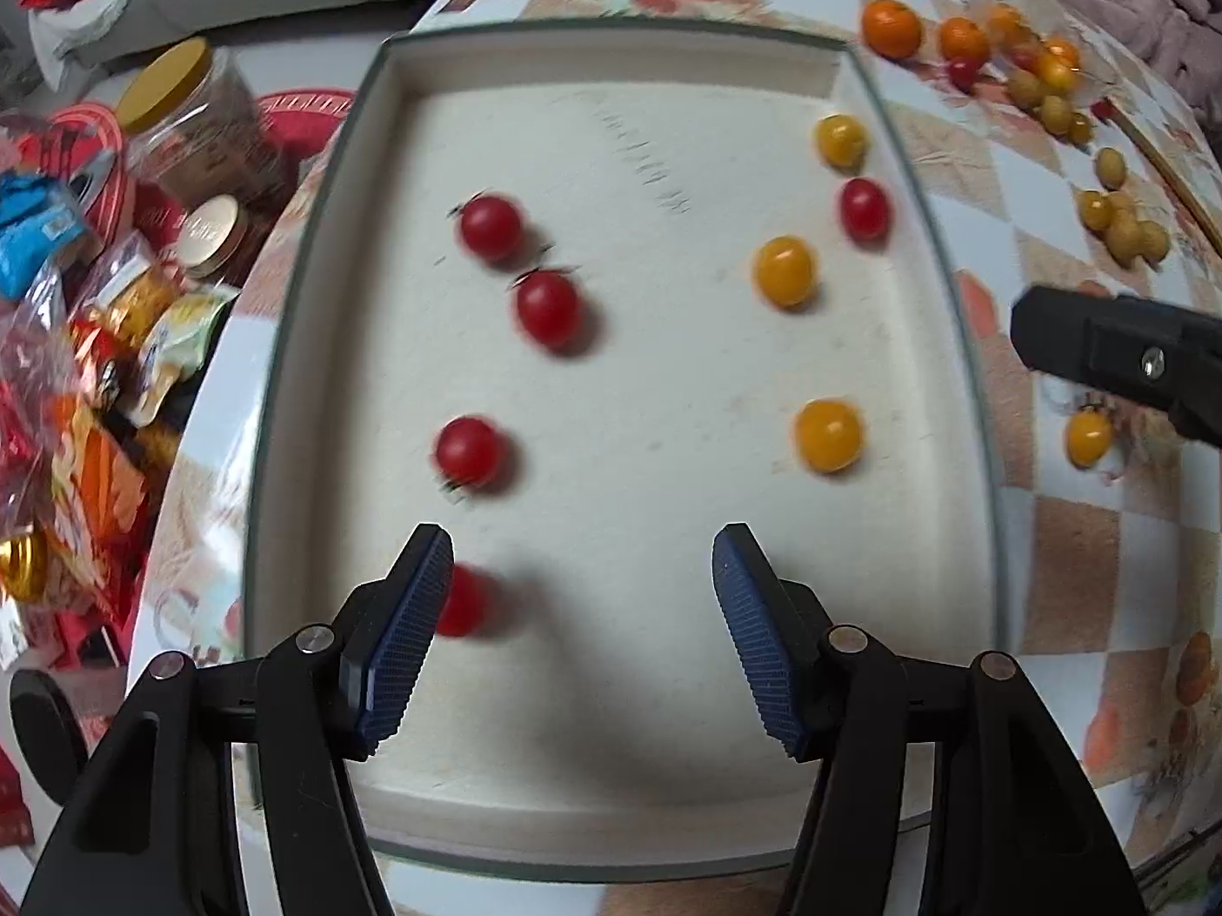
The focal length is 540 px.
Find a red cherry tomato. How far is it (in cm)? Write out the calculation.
Location: (491, 223)
Edge pixels: (458, 228), (522, 228)
Size in the image = 522 − 458 = 64 px
Real size ≈ 2.1 cm
Distance = focal length × real size ÷ size in the image = 540 × 2.1 ÷ 64 = 17.7 cm
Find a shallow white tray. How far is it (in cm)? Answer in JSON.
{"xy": [584, 741], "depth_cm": 12.9}
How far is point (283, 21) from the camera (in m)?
1.175
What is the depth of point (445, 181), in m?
0.195
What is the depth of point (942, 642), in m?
0.129
